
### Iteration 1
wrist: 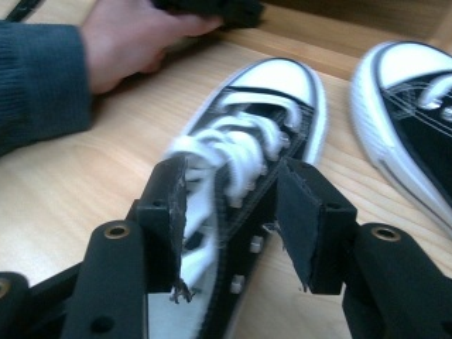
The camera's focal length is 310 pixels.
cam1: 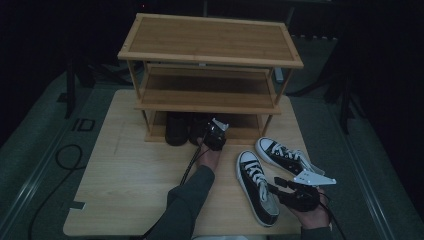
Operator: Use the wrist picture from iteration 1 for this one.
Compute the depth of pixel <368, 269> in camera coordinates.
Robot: 6.4 centimeters.
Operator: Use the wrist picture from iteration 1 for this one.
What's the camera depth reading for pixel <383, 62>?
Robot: 21.7 centimeters.

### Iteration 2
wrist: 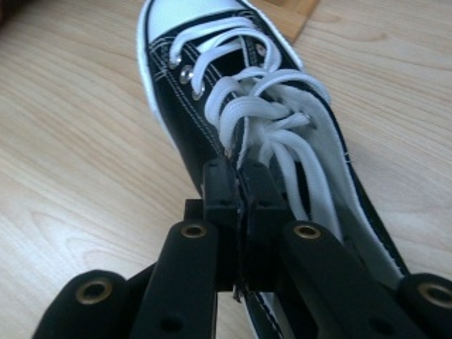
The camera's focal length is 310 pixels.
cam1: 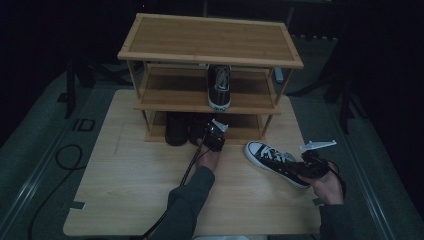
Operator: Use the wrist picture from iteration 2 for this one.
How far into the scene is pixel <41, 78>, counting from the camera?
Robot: 21.9 centimeters.
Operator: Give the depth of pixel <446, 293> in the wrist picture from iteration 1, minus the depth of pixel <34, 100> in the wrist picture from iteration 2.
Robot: -15.8 centimeters.

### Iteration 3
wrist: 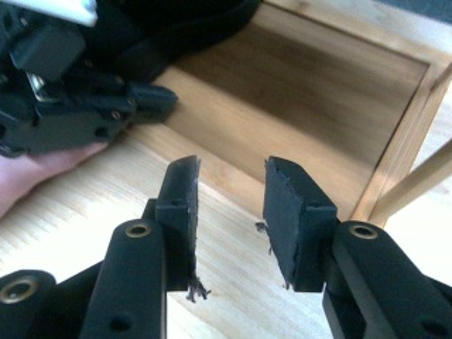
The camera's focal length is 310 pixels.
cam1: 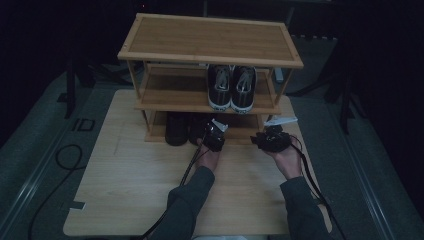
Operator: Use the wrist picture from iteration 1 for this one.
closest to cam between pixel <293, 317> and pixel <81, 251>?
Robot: Pixel <293, 317>.
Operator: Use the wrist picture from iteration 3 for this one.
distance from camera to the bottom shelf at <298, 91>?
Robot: 26.8 centimeters.
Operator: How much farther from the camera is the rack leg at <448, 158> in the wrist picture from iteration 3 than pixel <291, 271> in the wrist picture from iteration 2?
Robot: 7.7 centimeters.
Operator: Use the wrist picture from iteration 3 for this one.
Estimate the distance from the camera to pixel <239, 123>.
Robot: 25.1 centimeters.
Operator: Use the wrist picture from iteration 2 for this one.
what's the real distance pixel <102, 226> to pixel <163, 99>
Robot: 9.1 centimeters.
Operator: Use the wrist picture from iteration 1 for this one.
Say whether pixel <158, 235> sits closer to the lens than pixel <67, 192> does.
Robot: Yes.
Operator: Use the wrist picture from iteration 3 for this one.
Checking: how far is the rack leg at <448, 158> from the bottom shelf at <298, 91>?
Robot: 14.4 centimeters.
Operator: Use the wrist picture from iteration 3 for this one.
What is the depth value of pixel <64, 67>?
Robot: 14.3 centimeters.
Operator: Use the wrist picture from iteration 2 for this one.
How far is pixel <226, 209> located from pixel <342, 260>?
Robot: 2.9 centimeters.
